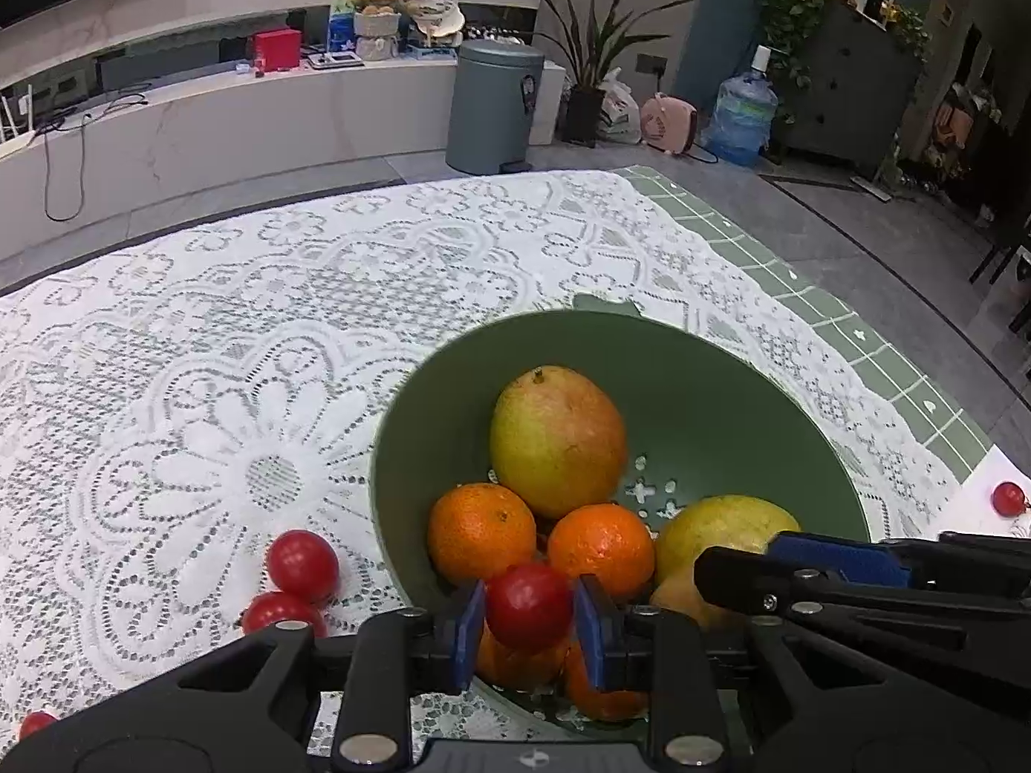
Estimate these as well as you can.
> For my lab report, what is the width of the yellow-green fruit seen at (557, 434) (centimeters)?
6.0 cm
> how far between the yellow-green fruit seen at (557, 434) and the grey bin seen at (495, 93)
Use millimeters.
1482 mm
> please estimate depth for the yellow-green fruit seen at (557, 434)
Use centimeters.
23.2 cm
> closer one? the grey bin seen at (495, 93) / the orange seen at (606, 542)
the orange
